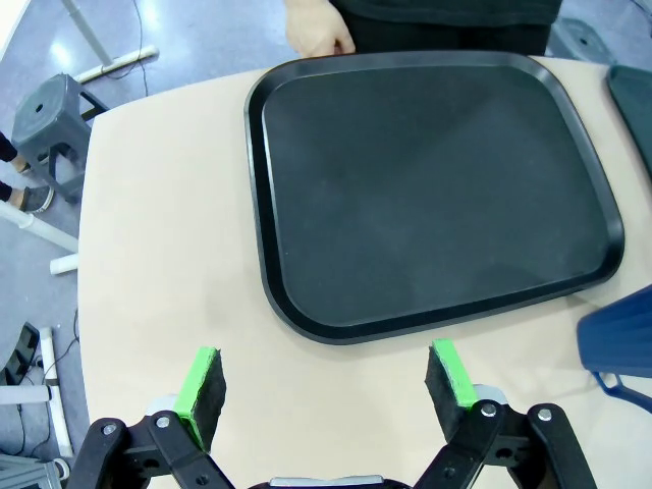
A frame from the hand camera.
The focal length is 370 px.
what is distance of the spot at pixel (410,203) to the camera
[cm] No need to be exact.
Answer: 29 centimeters
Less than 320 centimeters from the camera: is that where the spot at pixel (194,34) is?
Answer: Yes
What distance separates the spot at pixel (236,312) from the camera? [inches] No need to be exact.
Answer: 11 inches
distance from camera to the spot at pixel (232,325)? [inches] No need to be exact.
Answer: 11 inches
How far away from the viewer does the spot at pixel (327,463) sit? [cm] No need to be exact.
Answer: 24 centimeters
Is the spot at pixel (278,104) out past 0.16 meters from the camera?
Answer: Yes
